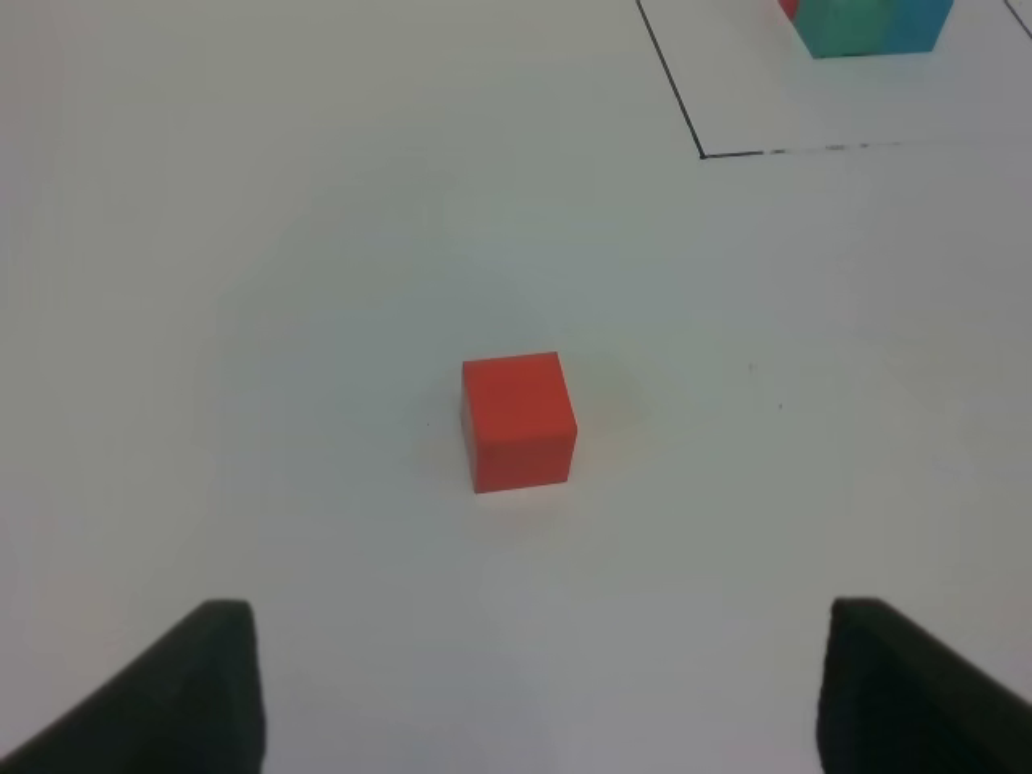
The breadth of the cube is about four centimetres.
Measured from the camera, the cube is thirty-eight centimetres away.
